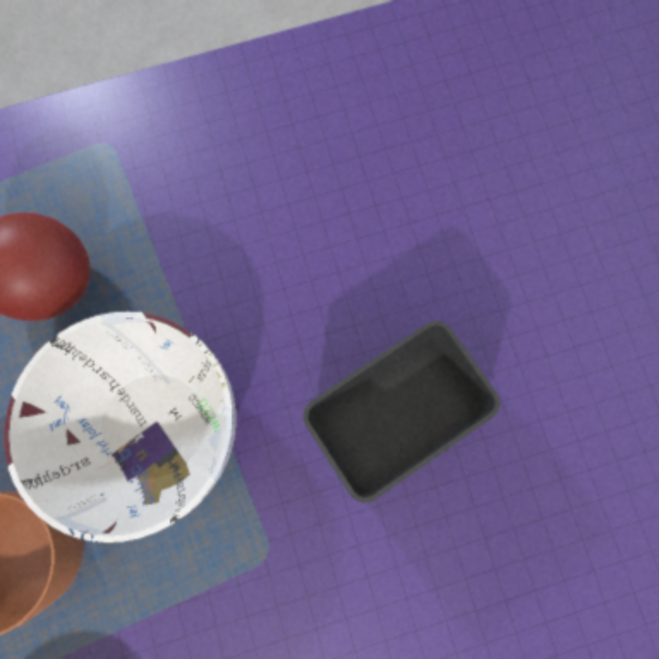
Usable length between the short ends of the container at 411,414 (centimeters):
9.3 cm
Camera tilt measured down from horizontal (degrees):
78 deg
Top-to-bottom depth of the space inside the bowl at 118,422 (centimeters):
5.1 cm
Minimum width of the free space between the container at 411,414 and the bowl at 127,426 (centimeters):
3.9 cm
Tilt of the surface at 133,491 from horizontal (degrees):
44 deg
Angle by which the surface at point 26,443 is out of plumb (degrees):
11 deg
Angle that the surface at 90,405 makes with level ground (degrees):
43 deg
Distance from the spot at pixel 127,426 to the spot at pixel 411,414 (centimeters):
18.0 cm
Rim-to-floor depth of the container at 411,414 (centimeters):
5.1 cm
